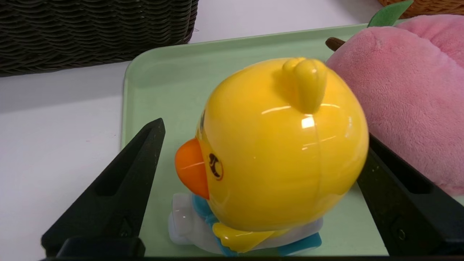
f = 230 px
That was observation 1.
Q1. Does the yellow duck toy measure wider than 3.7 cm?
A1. Yes.

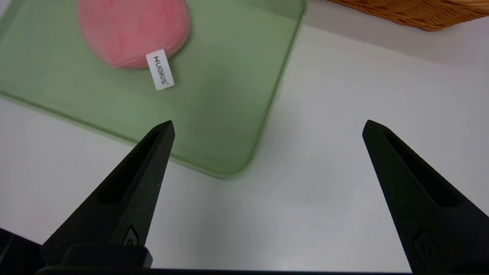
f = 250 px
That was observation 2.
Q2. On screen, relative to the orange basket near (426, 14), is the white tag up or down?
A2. Down.

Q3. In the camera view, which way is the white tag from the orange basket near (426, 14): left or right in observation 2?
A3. Left.

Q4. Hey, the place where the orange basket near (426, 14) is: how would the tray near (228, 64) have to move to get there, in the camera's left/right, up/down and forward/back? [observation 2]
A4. 23.3 cm to the right, 5.0 cm up and 2.8 cm back.

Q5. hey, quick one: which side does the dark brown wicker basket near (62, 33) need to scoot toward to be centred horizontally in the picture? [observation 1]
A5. Right.

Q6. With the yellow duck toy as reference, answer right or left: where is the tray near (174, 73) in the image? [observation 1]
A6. Left.

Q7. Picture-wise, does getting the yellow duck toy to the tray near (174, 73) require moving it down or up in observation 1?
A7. Up.

